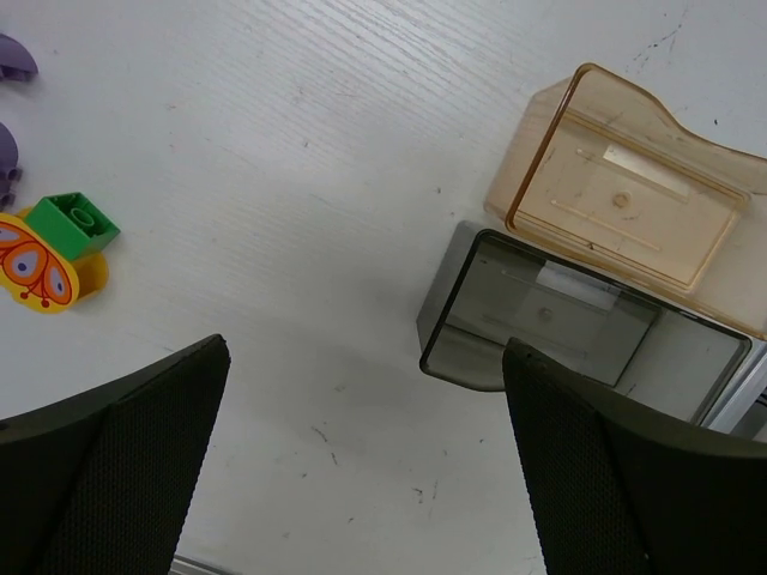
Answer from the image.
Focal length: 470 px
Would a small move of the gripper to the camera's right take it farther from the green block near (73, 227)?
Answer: yes
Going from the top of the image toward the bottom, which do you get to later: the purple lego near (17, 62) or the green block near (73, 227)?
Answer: the green block
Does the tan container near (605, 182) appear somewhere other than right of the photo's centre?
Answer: no
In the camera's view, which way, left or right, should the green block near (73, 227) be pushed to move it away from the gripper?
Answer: left
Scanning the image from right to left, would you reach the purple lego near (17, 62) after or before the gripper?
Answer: after
